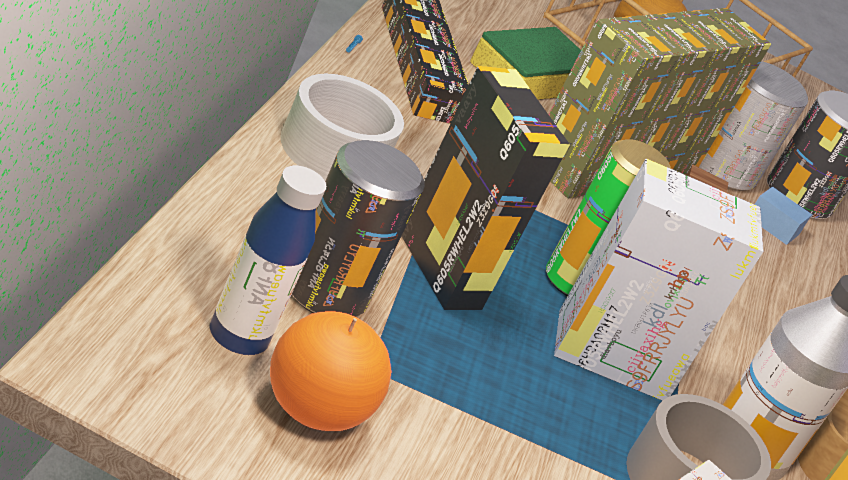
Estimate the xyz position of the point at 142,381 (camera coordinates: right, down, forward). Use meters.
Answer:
(-0.184, 0.092, 1.042)

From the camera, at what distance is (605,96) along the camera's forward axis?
1.38 metres

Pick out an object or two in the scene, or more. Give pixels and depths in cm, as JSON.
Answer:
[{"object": "box", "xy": [653, 88], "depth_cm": 139.5}, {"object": "bottle", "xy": [268, 264], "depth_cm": 105.5}]

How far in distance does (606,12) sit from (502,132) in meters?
0.66

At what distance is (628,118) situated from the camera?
1.40 m

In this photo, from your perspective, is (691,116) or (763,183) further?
(763,183)

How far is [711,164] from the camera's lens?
5.106 feet

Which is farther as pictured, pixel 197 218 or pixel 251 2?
pixel 251 2

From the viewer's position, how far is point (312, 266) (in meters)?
1.15

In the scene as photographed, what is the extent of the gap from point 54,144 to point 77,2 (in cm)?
16.2

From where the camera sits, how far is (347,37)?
151.2 centimetres

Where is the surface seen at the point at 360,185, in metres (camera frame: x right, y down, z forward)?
(-0.044, -0.038, 1.099)

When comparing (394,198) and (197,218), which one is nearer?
(394,198)

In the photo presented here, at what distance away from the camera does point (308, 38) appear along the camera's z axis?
2.88 metres

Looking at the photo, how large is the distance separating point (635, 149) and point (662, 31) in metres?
0.19

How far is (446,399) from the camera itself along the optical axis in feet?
3.76

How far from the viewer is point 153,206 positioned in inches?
68.90

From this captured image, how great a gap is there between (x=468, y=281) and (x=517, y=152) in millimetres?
120
